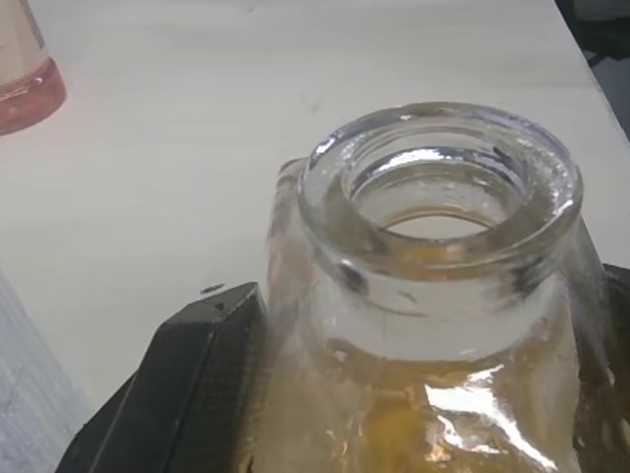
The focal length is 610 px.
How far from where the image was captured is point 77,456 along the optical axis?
6.4cm

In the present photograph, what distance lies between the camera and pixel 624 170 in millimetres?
237

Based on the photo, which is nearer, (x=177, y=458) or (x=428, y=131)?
(x=177, y=458)

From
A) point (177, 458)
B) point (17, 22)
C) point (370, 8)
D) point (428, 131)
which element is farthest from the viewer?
point (370, 8)

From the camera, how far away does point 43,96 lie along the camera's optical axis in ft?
1.058

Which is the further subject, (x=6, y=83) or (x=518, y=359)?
(x=6, y=83)

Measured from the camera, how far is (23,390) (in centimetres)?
13.1

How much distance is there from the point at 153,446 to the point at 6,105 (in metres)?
0.294

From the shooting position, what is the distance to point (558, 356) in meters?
0.075

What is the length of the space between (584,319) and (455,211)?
0.083ft

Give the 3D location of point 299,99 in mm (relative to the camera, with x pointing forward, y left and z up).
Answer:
(312, 7, 70)

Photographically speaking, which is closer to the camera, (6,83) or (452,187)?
(452,187)

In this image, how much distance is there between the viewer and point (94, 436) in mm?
65

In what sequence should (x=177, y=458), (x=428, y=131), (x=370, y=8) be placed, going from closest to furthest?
(x=177, y=458) < (x=428, y=131) < (x=370, y=8)

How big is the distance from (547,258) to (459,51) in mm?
286

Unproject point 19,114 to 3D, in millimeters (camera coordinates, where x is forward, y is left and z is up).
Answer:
(315, 146, 60)

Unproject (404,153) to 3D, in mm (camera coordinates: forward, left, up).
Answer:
(90, -13, 12)

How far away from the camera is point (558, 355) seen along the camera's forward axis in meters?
0.075

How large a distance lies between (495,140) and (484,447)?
0.045 m

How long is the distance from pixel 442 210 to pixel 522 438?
3.7 cm

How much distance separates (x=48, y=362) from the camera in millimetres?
143

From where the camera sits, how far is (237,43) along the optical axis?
37.1cm
